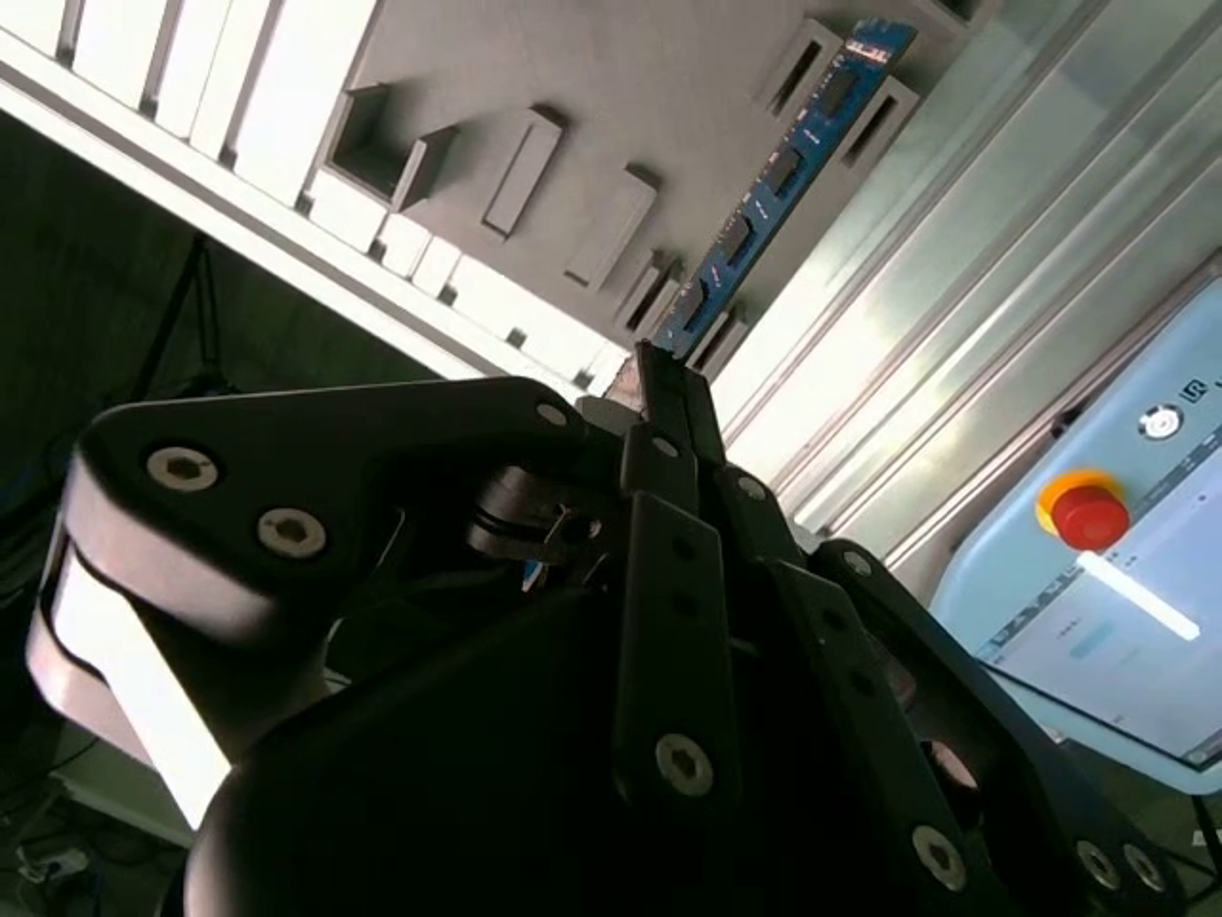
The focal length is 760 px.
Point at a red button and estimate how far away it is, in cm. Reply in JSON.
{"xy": [1089, 514], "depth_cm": 33.3}
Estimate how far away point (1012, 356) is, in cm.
35.6
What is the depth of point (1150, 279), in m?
0.333
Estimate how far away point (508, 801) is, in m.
0.062
